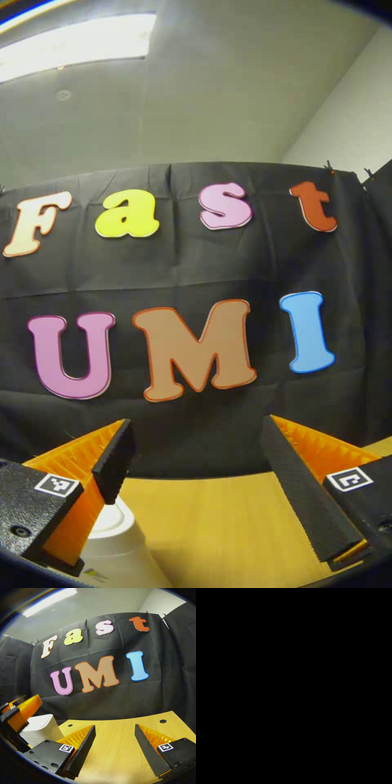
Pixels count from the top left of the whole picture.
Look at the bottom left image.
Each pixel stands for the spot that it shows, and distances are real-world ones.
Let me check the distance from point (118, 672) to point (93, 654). It comes to 30.6cm.
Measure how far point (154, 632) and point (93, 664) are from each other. Just about 71.8cm.
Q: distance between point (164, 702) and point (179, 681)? Close to 28.7cm.
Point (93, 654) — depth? 81.2cm from the camera.
